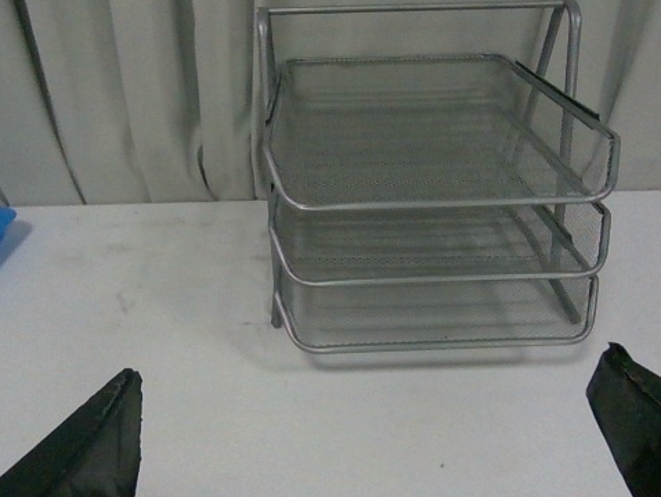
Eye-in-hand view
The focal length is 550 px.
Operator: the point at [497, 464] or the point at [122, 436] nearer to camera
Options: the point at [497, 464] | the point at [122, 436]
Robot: the point at [122, 436]
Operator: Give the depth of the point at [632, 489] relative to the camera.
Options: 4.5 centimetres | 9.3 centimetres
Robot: 9.3 centimetres
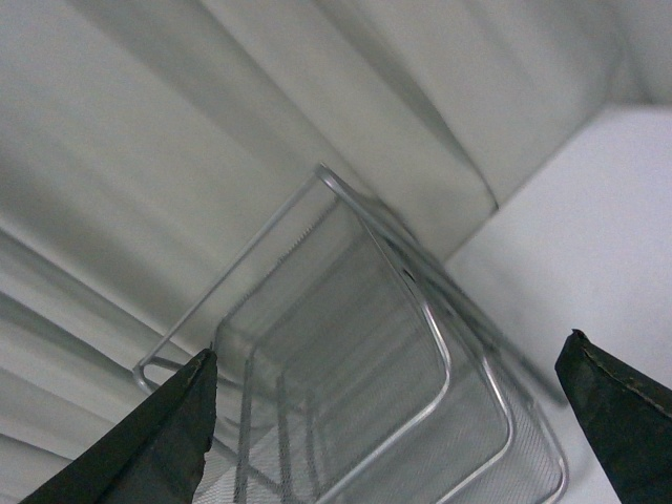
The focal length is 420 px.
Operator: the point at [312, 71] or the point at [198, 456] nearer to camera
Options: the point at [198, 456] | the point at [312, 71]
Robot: the point at [198, 456]
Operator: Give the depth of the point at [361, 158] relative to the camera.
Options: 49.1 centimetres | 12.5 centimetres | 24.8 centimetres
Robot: 49.1 centimetres
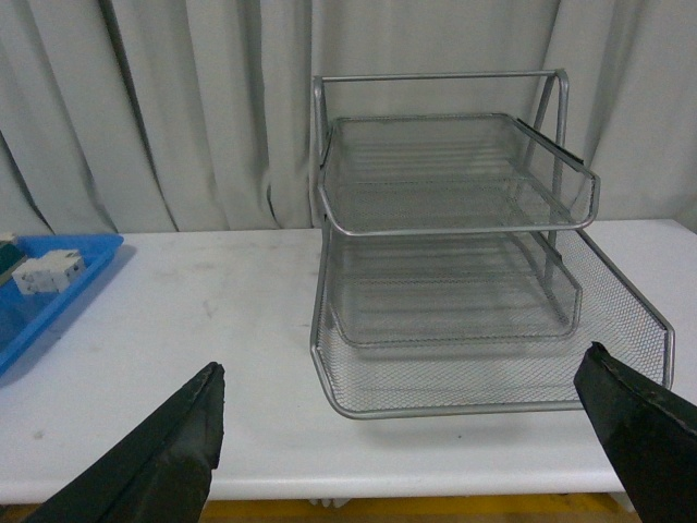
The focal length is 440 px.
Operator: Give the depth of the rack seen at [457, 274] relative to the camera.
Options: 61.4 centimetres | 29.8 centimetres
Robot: 61.4 centimetres
